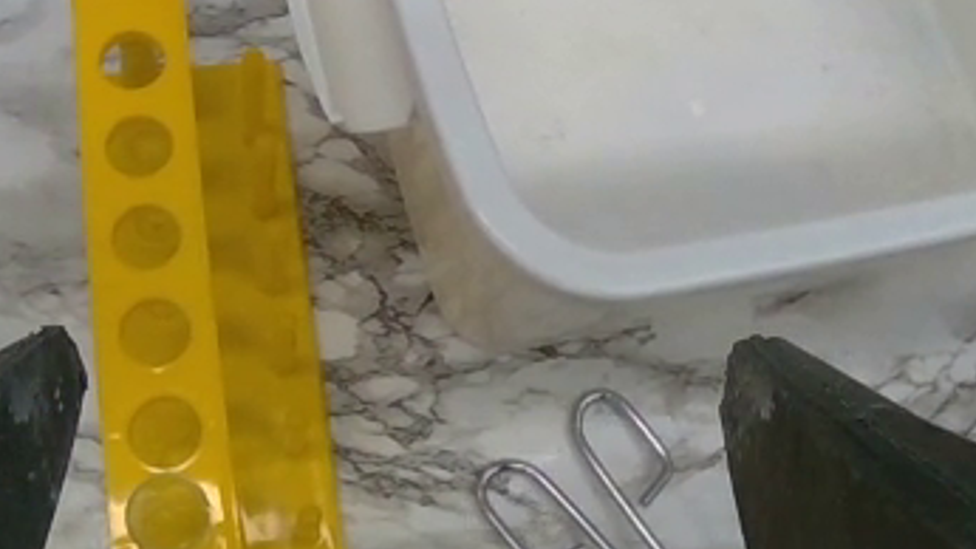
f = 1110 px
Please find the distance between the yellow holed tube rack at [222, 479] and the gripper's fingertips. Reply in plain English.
About 20.9 cm.
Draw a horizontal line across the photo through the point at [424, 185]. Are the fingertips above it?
No.
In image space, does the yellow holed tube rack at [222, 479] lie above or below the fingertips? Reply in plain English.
The yellow holed tube rack at [222, 479] appears below the fingertips in the photo.
